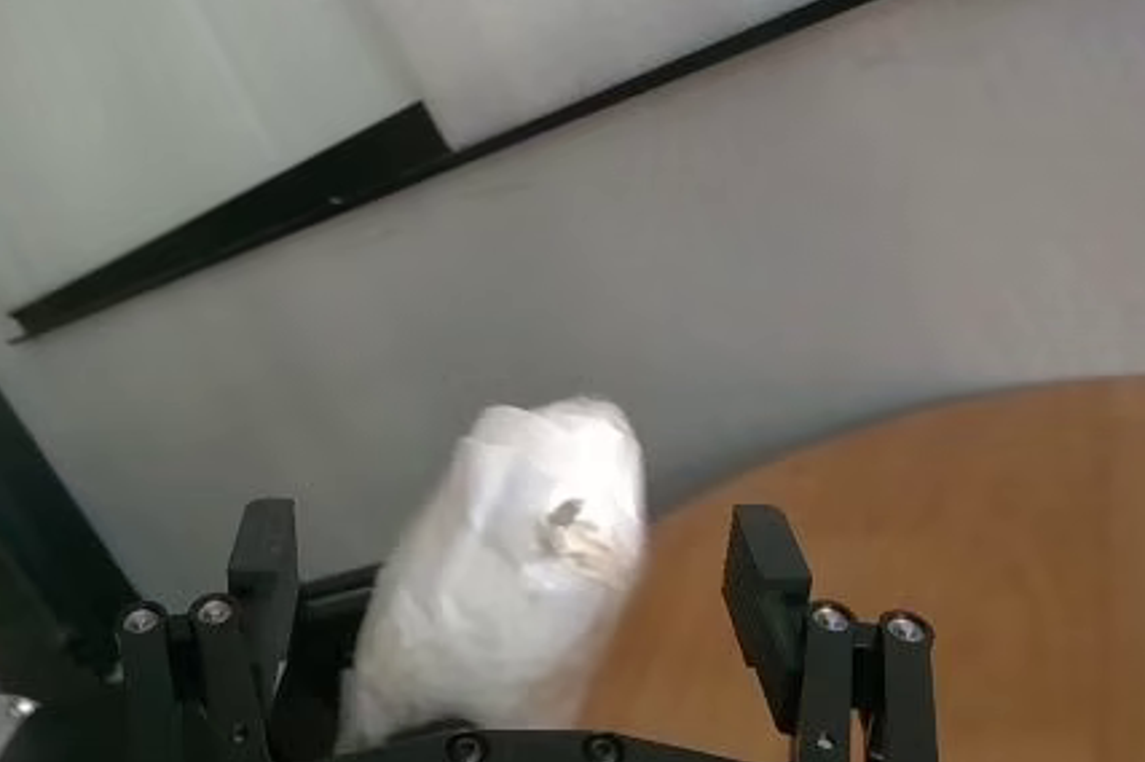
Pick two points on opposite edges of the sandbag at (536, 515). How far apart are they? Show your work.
Actual span ≈ 6.7 cm
Opposite edges: (445, 718), (590, 397)
Span in the image = √((590 - 445)² + (718 - 397)²) = 352 px
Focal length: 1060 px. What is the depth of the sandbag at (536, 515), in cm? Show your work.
Distance = focal length × actual span / span in the image = 1060 × 6.7 / 352 = 20.2 cm
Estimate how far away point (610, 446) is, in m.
0.195
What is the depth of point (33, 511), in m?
2.390
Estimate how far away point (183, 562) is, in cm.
201.1
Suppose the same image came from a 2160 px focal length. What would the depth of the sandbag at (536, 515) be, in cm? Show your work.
Distance = focal length × actual span / span in the image = 2160 × 6.7 / 352 = 41.1 cm
